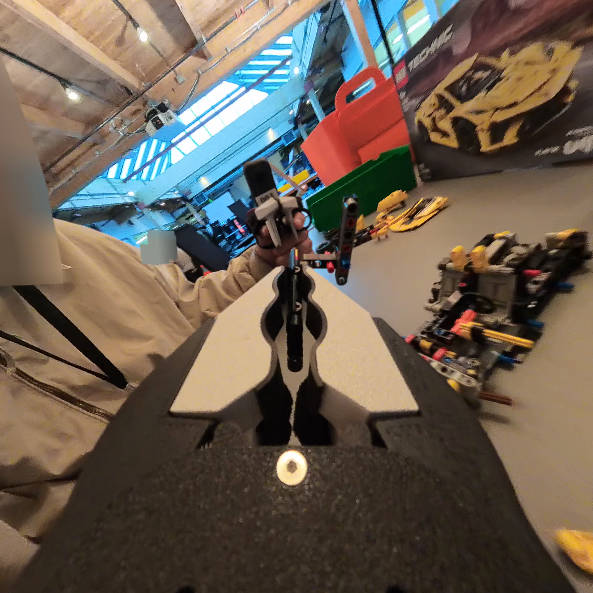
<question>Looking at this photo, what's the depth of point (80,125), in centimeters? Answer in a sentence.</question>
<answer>The depth of point (80,125) is 396.7 centimeters.</answer>
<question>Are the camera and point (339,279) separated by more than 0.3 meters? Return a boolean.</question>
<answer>False</answer>
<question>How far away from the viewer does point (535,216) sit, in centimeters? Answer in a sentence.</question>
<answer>Along the camera's viewing axis, point (535,216) is 29.6 centimeters out.</answer>
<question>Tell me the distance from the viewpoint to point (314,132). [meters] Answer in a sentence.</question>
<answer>Point (314,132) has a depth from the camera of 0.881 meters.</answer>
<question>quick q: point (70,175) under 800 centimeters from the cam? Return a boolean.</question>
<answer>True</answer>
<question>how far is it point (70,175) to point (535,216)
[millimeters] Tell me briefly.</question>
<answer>Straight-line distance, point (70,175) to point (535,216): 6125 millimeters.</answer>
